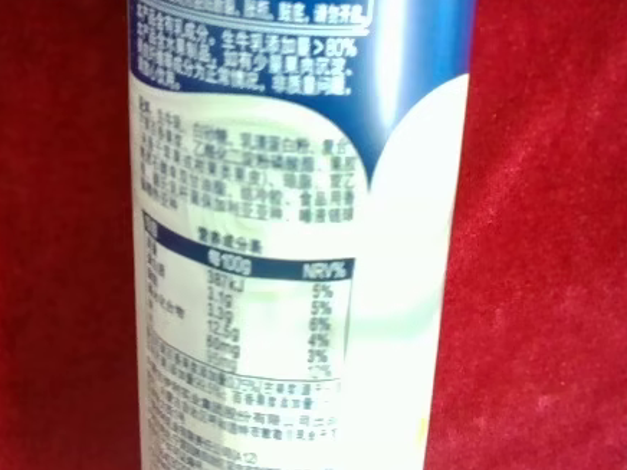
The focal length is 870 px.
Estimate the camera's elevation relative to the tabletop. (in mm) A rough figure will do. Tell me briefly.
The camera is at 135 millimeters.
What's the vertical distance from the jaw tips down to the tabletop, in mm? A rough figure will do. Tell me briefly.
The tips are 49 millimeters up.
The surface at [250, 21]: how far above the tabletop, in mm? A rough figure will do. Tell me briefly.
It's 41 millimeters up.
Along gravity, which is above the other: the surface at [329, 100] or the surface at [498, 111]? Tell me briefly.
The surface at [329, 100] is higher.
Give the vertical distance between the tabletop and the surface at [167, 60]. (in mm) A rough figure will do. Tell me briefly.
It's 31 millimeters up.
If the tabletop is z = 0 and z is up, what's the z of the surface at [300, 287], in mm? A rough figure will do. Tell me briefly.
It's 46 millimeters up.
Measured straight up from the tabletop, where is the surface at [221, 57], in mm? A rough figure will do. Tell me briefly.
It's 39 millimeters up.
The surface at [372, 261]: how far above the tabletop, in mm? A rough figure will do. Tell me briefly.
It's 47 millimeters up.
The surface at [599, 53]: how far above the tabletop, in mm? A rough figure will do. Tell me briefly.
It's 0 millimeters up.
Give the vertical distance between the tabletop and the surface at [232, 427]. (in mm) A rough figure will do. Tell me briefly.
It's 41 millimeters up.
